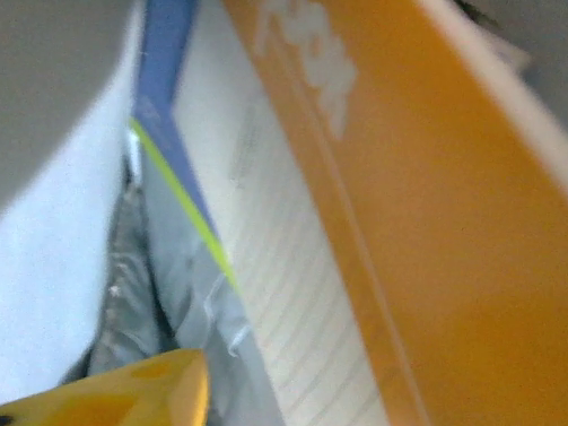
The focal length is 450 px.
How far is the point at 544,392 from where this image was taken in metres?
0.061

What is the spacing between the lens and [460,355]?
74 millimetres

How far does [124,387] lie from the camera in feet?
0.244

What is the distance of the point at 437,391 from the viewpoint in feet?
0.252

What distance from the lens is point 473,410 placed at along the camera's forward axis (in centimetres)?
6.8

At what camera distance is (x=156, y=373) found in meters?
0.081

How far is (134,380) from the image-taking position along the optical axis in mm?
77

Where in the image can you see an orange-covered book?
(454,224)
